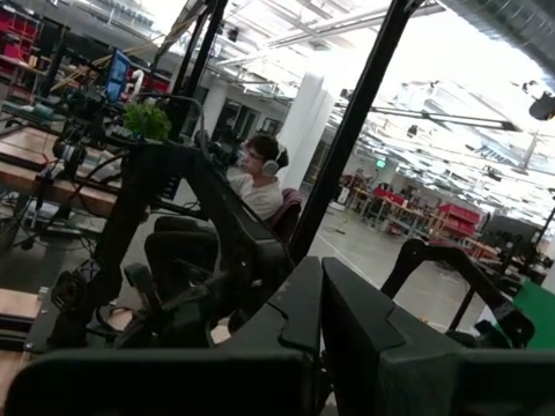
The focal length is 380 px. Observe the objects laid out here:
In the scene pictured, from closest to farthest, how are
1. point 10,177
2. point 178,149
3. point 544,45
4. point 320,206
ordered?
point 178,149, point 320,206, point 10,177, point 544,45

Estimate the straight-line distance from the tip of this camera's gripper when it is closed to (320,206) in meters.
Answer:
0.64

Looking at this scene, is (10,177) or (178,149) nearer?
(178,149)

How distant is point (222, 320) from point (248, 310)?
2.18 inches

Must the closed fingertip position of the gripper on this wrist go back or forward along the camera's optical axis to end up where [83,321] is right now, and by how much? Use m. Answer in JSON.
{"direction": "forward", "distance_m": 0.576}

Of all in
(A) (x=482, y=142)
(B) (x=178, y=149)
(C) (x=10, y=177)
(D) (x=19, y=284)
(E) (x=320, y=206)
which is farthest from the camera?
(A) (x=482, y=142)

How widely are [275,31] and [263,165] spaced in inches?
144.34

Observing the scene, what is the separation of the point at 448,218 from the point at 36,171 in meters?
4.44

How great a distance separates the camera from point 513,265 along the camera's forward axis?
3.50 m

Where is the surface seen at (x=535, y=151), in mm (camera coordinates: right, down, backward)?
(2933, -637, -4106)

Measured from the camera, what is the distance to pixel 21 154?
1.75 meters

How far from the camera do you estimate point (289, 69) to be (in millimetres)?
5266

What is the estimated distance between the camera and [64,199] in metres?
1.56

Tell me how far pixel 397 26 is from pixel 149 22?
5.12 metres

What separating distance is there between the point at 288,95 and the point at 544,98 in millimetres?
3059

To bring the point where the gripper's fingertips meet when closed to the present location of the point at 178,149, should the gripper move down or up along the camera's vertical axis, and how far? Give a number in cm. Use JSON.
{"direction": "up", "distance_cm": 11.6}

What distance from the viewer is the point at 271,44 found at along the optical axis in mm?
5203

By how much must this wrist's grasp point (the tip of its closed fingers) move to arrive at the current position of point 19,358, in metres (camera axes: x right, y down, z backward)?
(-0.449, 0.234, -0.531)

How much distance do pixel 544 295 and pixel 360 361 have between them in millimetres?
3858

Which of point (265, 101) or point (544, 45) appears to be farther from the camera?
point (265, 101)

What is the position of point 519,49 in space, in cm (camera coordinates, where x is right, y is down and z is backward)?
(186.3, -122.3, -279.0)

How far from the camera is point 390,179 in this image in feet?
17.59

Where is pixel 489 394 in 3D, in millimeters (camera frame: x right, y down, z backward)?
(20, 18, -35)

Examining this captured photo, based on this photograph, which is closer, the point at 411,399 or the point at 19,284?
the point at 411,399

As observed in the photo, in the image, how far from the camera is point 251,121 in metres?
5.40

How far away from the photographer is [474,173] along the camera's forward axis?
4.69 meters

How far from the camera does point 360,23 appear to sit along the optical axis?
4259mm
